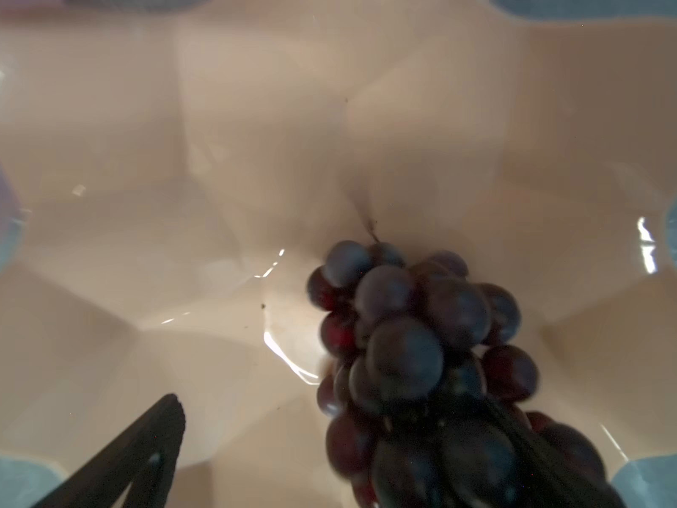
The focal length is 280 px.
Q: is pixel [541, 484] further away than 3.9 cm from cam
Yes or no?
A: Yes
